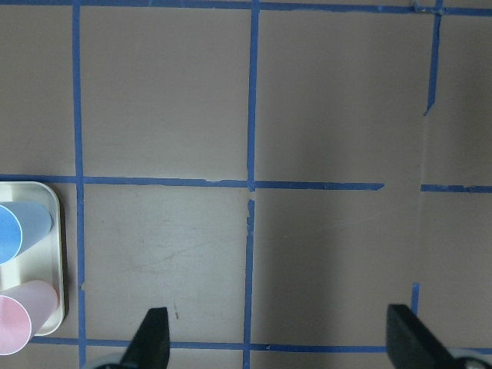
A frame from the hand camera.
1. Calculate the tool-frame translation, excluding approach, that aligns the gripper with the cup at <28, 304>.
Left: 28.6 cm and down: 11.9 cm.
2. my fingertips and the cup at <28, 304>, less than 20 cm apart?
No.
